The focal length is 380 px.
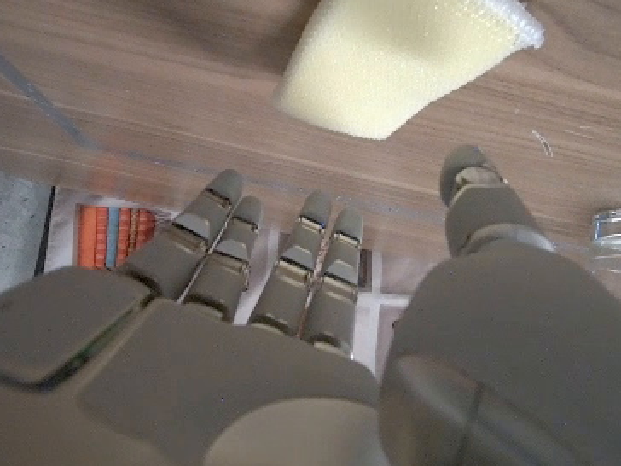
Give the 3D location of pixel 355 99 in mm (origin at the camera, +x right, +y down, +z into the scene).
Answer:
(23, -61, 189)

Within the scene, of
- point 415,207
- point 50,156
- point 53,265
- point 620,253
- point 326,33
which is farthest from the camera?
point 53,265

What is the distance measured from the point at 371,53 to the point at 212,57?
10.2 centimetres

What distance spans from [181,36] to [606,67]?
0.208 m

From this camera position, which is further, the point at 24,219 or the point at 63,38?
the point at 24,219

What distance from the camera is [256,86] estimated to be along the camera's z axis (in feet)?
0.782

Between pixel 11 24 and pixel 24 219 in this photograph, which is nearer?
pixel 11 24

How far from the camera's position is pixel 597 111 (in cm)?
20.3

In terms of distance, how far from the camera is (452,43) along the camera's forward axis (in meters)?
0.145

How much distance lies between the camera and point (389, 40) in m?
0.151

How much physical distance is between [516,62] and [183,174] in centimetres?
36.7

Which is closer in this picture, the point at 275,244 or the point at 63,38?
the point at 63,38

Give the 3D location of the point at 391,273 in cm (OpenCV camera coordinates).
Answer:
(14.9, 7.0, 69.2)

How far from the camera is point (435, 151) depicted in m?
0.280

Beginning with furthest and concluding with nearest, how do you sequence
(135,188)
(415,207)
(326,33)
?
(135,188) > (415,207) > (326,33)

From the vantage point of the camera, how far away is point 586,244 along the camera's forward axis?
0.436 metres

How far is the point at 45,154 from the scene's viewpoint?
46.8 centimetres

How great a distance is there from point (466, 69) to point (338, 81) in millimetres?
56

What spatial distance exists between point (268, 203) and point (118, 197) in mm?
290

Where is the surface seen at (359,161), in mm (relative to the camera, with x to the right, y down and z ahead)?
(42, -56, 322)

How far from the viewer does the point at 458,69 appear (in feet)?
0.513

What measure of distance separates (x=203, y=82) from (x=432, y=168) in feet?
0.609

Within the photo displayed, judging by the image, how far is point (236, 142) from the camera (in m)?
0.329
